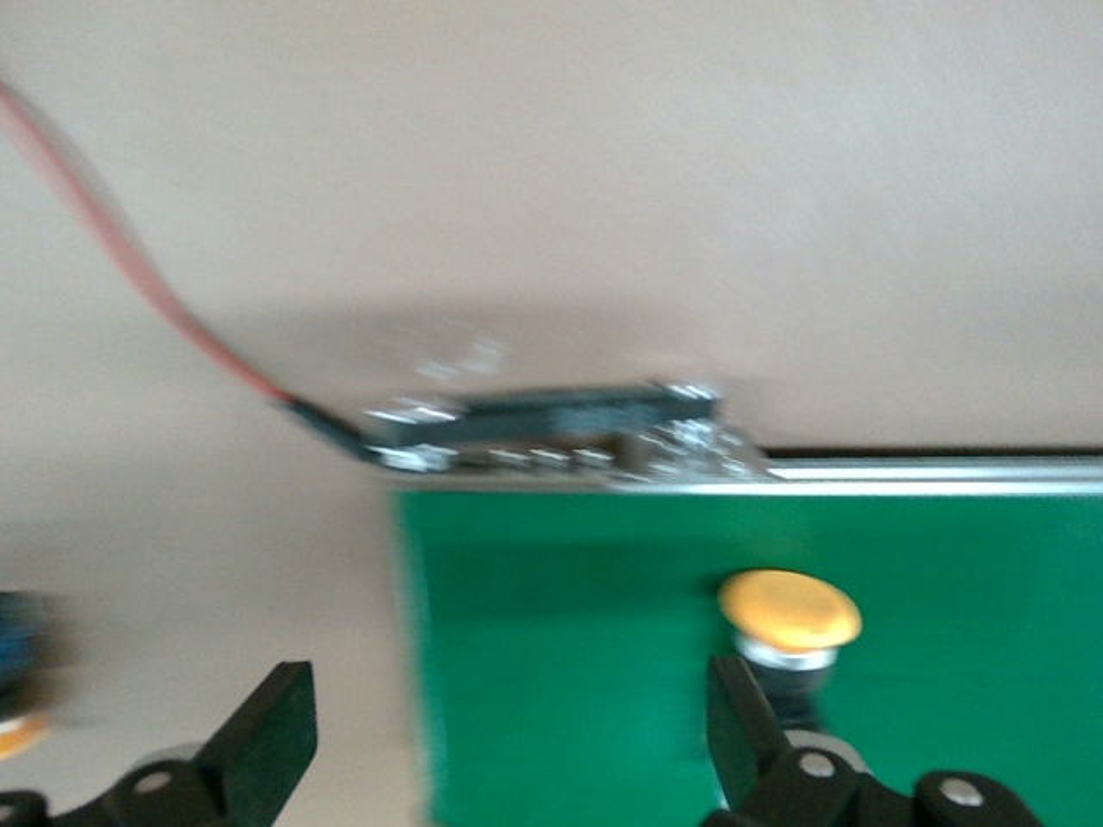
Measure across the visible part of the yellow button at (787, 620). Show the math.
Physical size ~ 2.6 cm
Edges: (780, 648), (801, 573)
Size in pixels = sqrt((801 - 780)**2 + (648 - 573)**2) = 78 px
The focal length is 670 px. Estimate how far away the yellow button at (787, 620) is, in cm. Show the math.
Depth = focal length * physical size / size in pixels = 670 * 2.6 / 78 = 22.3 cm
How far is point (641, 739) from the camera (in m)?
0.253
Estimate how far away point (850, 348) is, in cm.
27.7
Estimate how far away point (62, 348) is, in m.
0.297
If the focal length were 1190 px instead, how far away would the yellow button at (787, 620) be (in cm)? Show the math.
Depth = focal length * physical size / size in pixels = 1190 * 2.6 / 78 = 39.7 cm
